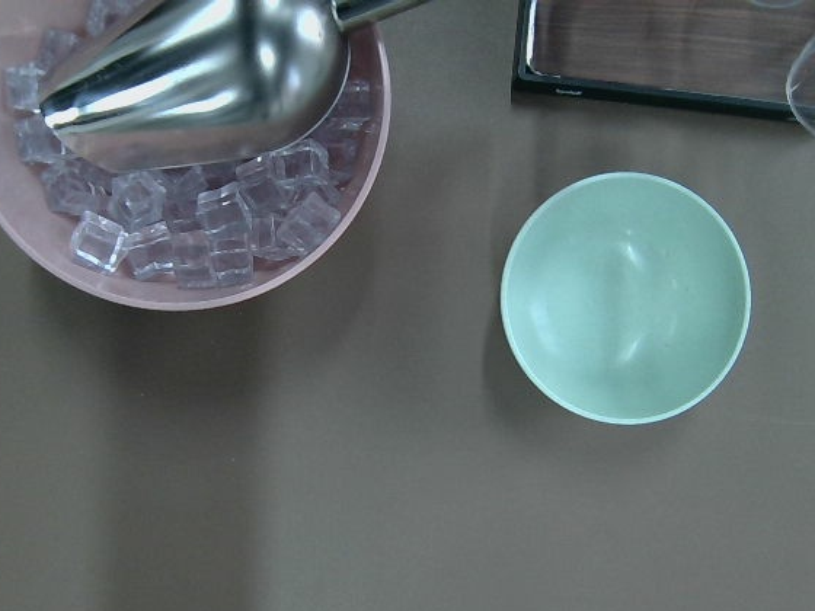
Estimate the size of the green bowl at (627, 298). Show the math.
True size ≈ 13.6 cm
Opposite edges: (625, 173), (625, 424)
Size in pixels = 424 − 173 = 251 px
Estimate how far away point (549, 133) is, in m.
0.42
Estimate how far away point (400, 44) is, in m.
0.42
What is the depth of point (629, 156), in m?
0.42
